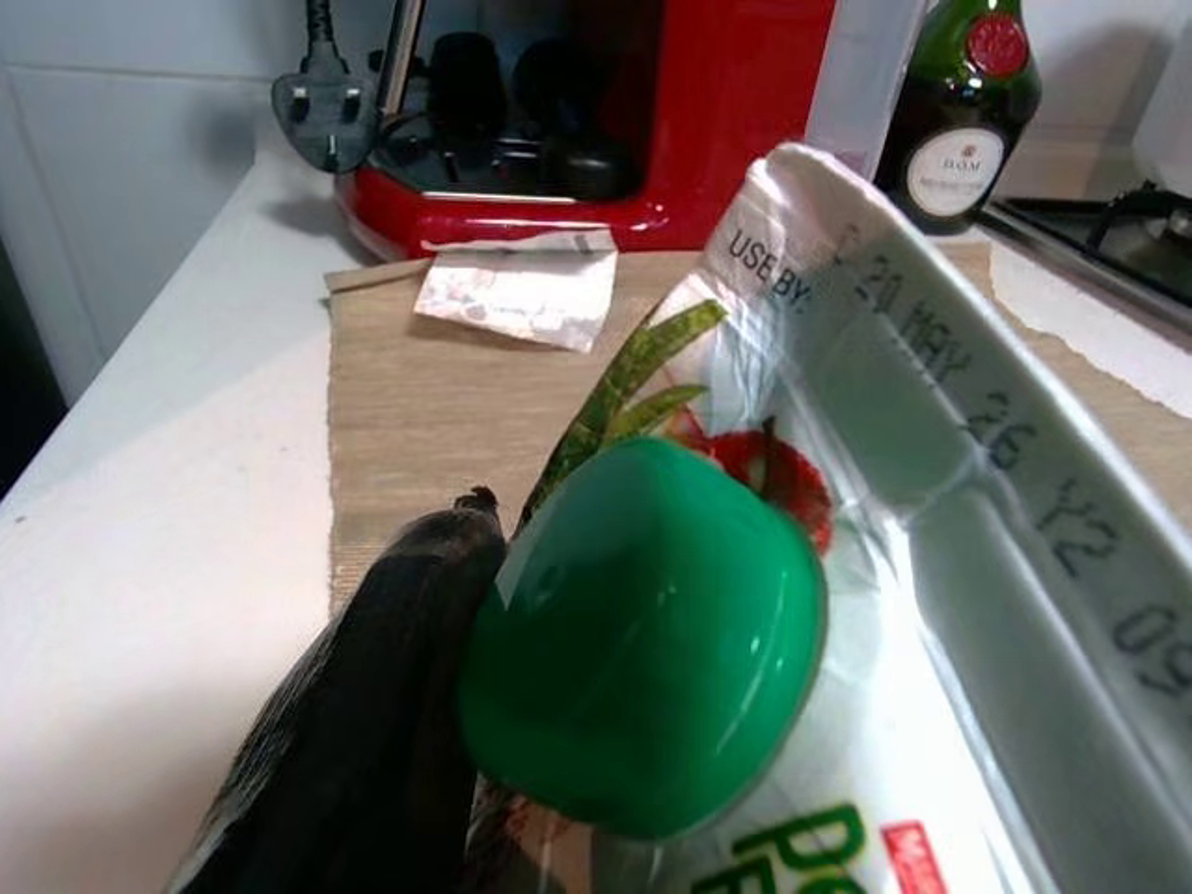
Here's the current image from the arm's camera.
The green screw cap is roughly 2.9 cm across.
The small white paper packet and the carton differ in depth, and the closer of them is the carton.
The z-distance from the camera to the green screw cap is 5.9 cm.
